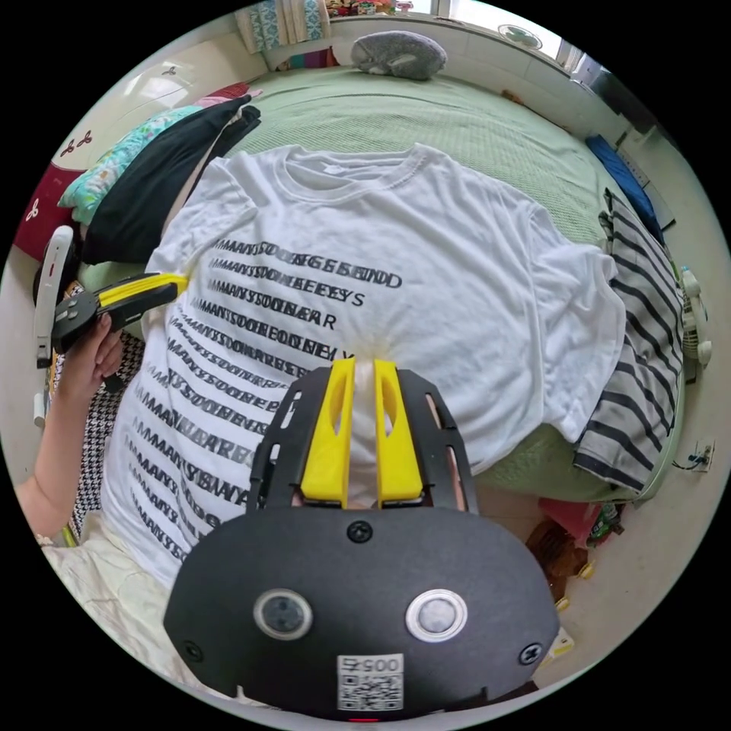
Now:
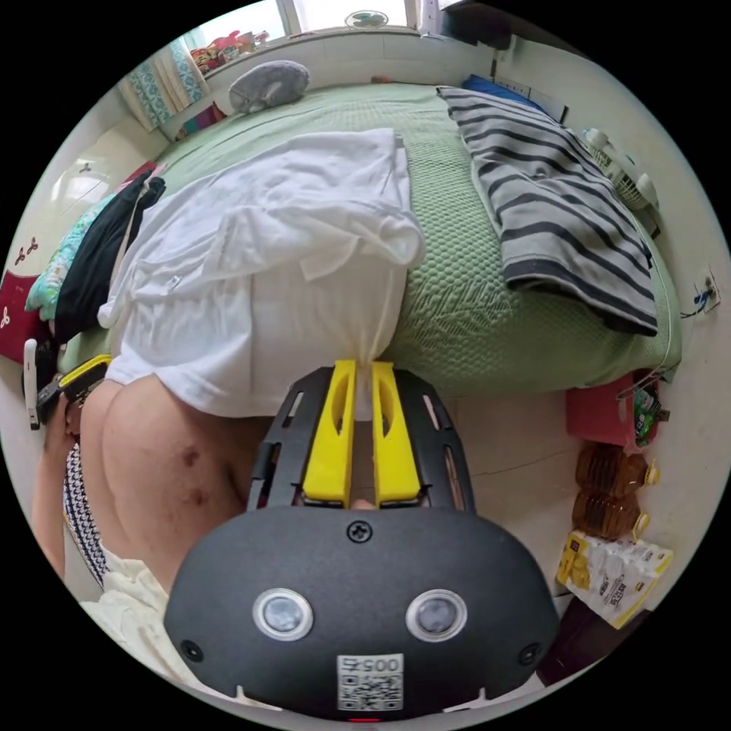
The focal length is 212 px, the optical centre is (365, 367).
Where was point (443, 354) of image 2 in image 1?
[506, 474]
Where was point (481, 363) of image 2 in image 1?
[523, 482]
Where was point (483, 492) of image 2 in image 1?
hidden
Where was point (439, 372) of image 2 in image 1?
[495, 481]
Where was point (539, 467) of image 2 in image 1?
[504, 522]
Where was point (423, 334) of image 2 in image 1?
[504, 461]
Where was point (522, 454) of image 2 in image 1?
[496, 508]
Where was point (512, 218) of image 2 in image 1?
[606, 412]
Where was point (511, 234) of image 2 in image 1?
[599, 426]
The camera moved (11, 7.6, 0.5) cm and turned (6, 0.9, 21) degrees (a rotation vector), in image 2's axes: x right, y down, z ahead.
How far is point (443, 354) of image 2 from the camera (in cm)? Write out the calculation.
Match in image 1: (506, 474)
Lens distortion: too large to triangulate
Depth by eye: about 15.8 cm
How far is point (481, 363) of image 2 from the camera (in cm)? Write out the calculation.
Match in image 1: (523, 482)
Lens distortion: too large to triangulate
Depth by eye: about 16.0 cm
